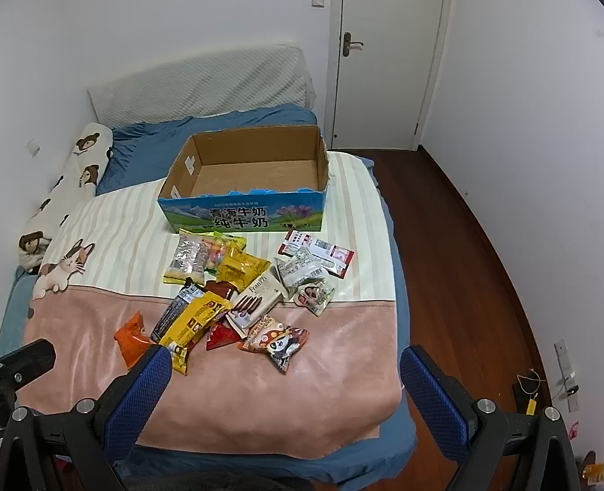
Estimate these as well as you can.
For the log: distance between the box near (243, 179) and the spot at (233, 457)?
66.3 centimetres
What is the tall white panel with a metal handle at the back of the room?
It is a door.
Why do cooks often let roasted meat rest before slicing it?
Resting helps the meat keep more of its juices when it is cut.
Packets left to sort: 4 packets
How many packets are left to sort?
4 packets
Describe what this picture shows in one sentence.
A pile of colorful packets lies in front of an open cardboard box on a bed in a small room, with two gripper arms at the bottom edges.
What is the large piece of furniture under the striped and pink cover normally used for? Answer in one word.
Sleeping
